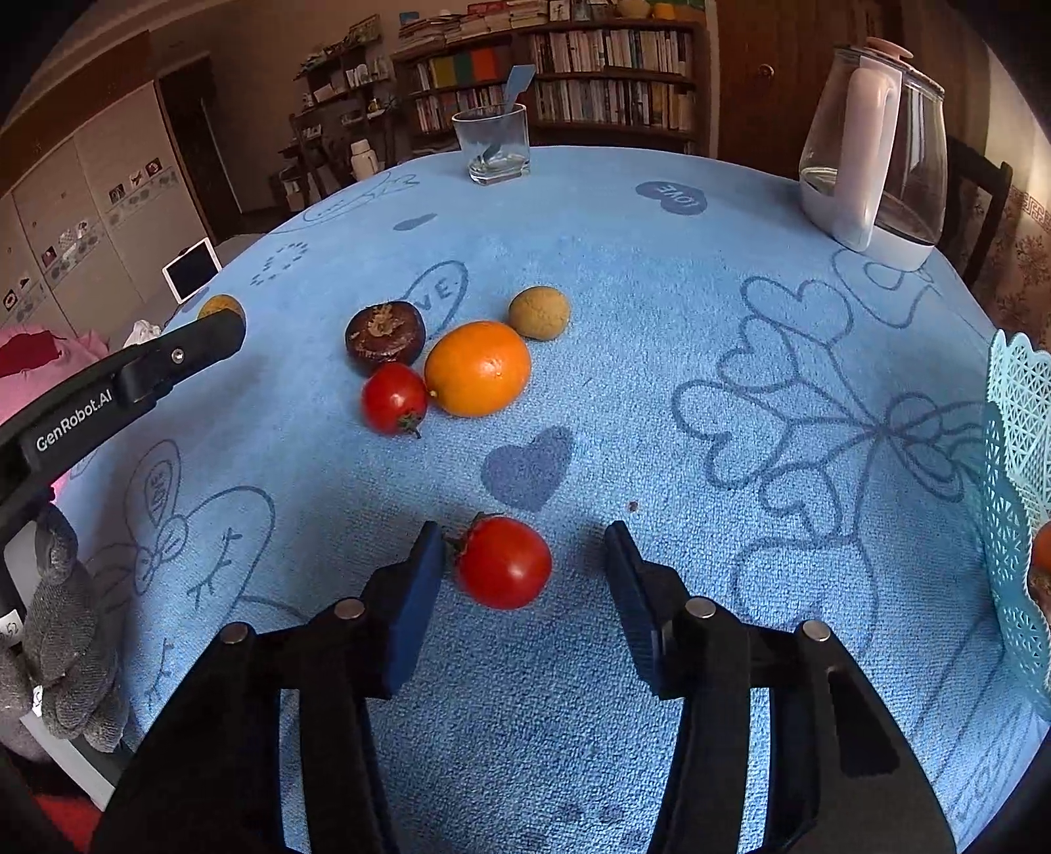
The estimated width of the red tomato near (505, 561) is 25 mm.
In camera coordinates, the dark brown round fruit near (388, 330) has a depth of 180 mm.
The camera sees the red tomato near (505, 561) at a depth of 104 mm.
